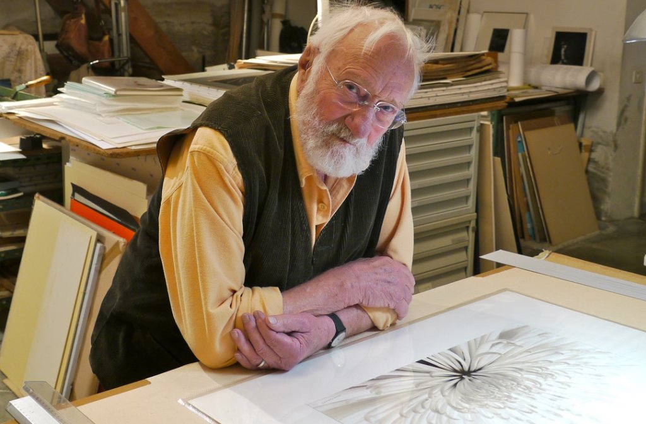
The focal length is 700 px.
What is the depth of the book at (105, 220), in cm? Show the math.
Opposite edges: (70, 203), (132, 237)
Physical span ≈ 24.8 cm
Span in the image = √((132 - 70)² + (237 - 203)²) = 71 px
Depth = focal length × physical span / span in the image = 700 × 24.8 / 71 = 244.5 cm
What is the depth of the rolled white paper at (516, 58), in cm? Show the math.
Opposite edges: (518, 28), (515, 87)
Physical span ≈ 39.8 cm
Span in the image = √((518 - 515)² + (87 - 28)²) = 59 px
Depth = focal length × physical span / span in the image = 700 × 39.8 / 59 = 472.2 cm
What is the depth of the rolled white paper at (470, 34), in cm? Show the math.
Opposite edges: (474, 12), (468, 51)
Physical span ≈ 29.5 cm
Span in the image = √((474 - 468)² + (51 - 12)²) = 39 px
Depth = focal length × physical span / span in the image = 700 × 29.5 / 39 = 529.5 cm
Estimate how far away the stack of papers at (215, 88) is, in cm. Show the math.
Opposite edges: (164, 84), (271, 72)
Physical span ≈ 40.2 cm
Span in the image = √((271 - 164)² + (84 - 72)²) = 108 px
Depth = focal length × physical span / span in the image = 700 × 40.2 / 108 = 260.6 cm
